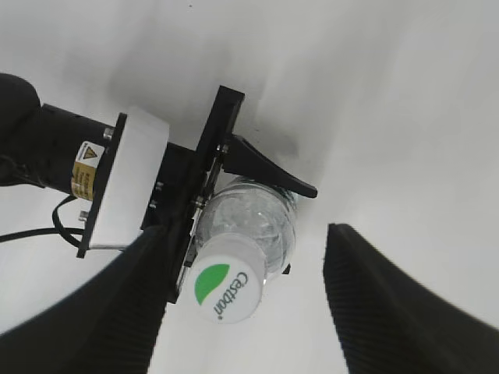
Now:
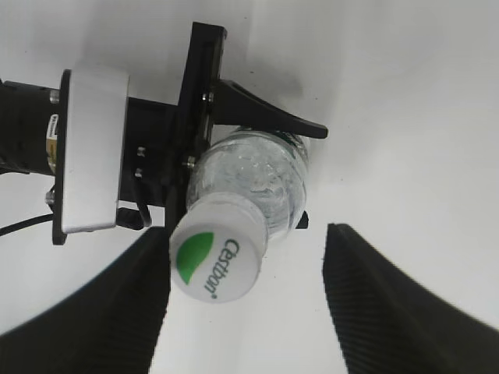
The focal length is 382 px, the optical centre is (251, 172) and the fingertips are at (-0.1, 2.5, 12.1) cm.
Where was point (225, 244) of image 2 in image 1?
[237, 275]
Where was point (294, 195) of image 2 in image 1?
[288, 243]
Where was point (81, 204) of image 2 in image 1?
[110, 225]
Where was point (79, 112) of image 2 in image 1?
[127, 149]
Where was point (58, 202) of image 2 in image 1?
[92, 221]
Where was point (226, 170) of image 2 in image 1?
[233, 214]
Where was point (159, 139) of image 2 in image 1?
[175, 178]
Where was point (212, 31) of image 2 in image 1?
[234, 95]
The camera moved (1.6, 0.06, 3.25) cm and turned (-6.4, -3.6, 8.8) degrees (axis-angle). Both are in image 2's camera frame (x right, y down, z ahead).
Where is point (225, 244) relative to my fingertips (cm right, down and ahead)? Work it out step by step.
Same point in image 1: (237, 275)
Lens distortion: small
Without the rotation = (237, 275) rotated by (6.4, 3.6, -8.8) degrees = (273, 230)
Parallax in x = 273 − 225 = 48 px
Pixels from centre = 273 − 251 = 22 px
Depth = (focal length × move right − pixels from centre × move ahead) ÷ parallax = (382 × 1.6 − 22 × 3.25) ÷ 48 = (611.2 − 71.5) ÷ 48 = 539.7 ÷ 48 = 11.2 cm
Right of the camera = (x − centre x) × depth ÷ focal length = (225 − 251) × 11.2 ÷ 382 = -0.8 cm
Down from the camera = (y − centre y) × depth ÷ focal length = (244 − 172) × 11.2 ÷ 382 = 2.1 cm
From the fingertips = (right, down, depth) − fingertips = (-0.8, 2.1, 11.2) − (-0.1, 2.5, 12.1) = (-0.7, -0.4, -0.9) cm
Between the fingers? yes
